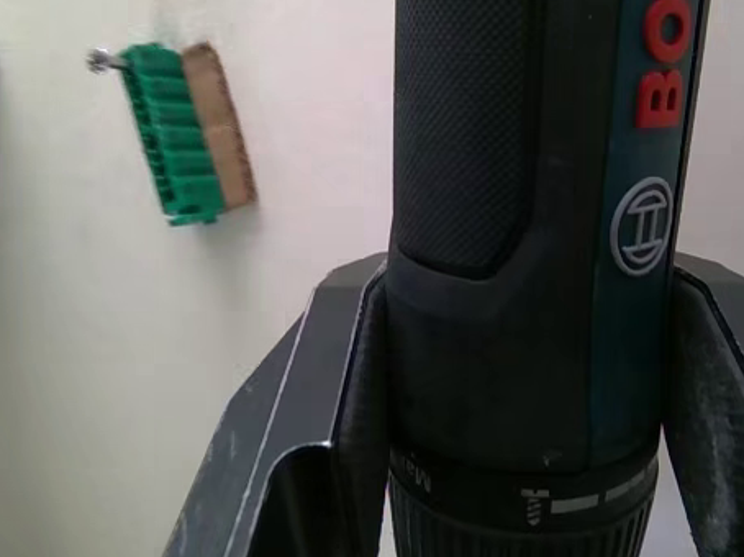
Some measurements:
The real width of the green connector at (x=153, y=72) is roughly 14 millimetres.
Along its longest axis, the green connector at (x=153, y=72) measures 47 millimetres.
